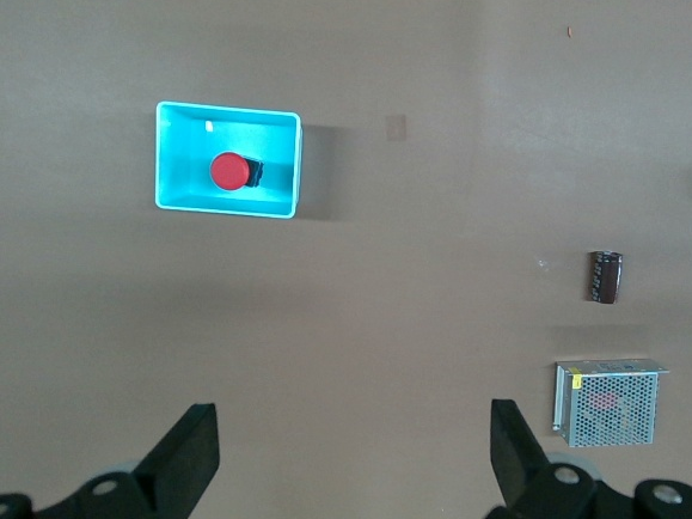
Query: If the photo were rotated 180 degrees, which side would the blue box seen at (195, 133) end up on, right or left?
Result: Right
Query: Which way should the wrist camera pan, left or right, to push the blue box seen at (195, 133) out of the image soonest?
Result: Right
